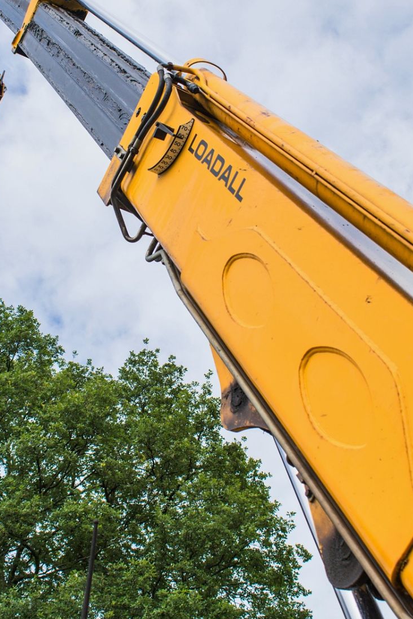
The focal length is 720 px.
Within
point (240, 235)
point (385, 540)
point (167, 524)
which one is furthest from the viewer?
point (167, 524)

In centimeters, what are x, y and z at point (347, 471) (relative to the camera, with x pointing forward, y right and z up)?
(234, 44, -50)

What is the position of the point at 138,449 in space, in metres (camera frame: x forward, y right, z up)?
(14.72, -1.38, -2.79)

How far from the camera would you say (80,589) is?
36.3 feet

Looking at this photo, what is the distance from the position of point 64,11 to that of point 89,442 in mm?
9853

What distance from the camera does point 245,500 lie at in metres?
13.8

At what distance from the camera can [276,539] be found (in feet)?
47.5

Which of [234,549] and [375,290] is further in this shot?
[234,549]

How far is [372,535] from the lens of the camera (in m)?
2.21

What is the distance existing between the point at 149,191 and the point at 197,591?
31.1 ft

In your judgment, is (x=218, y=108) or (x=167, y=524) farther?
(x=167, y=524)

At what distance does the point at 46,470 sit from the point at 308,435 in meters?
11.8

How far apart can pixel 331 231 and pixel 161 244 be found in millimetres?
1134

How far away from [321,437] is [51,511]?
11.1m

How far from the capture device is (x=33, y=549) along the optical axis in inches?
505

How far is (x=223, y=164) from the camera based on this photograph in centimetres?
333

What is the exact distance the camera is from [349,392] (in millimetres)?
2426

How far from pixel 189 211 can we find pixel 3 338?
14486 mm

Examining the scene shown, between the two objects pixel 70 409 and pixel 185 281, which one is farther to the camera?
pixel 70 409

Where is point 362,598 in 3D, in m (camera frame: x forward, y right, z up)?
(2.70, 0.55, -1.02)

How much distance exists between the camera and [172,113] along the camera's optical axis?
3.74m

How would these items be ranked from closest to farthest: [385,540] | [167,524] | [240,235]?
[385,540]
[240,235]
[167,524]

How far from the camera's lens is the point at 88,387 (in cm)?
1471
